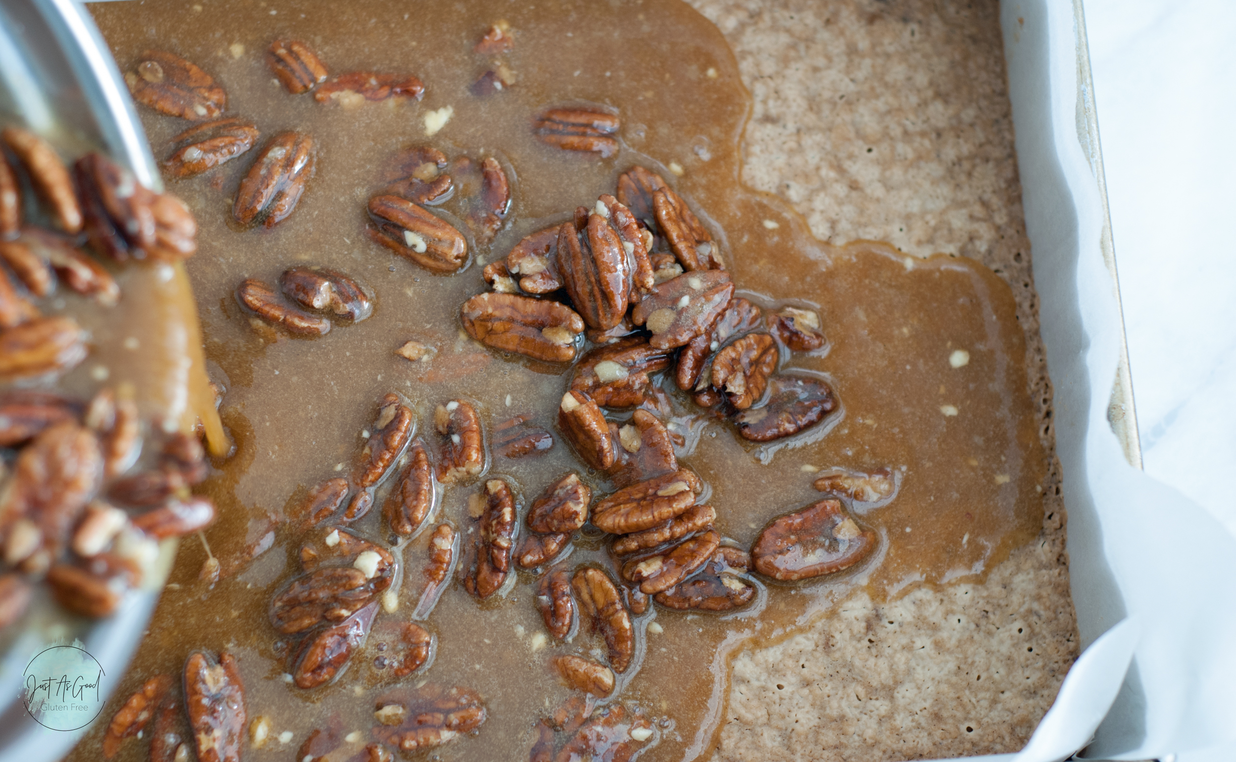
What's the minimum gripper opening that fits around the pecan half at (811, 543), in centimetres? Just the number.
1.6
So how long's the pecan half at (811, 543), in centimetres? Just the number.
3.0
